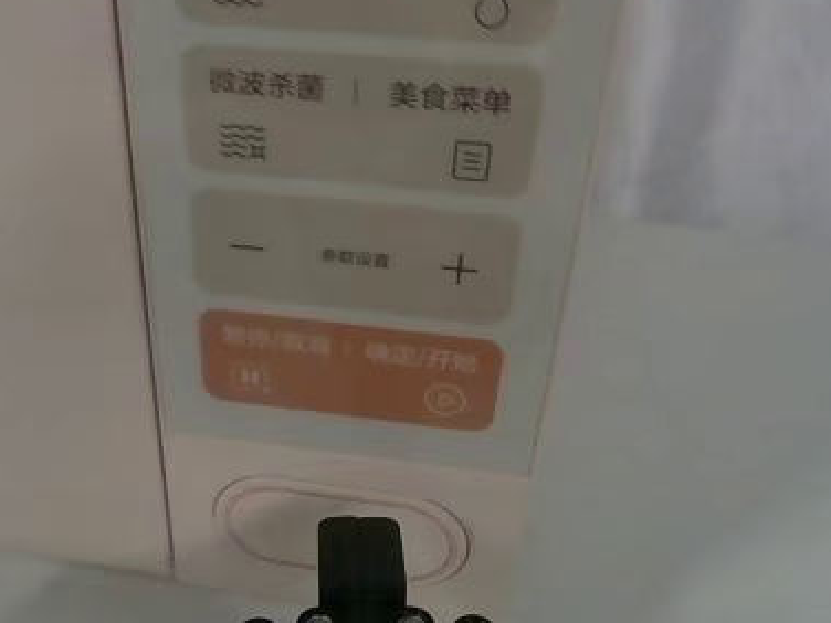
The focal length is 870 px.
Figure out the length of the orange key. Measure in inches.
2.3

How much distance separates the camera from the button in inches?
7.7

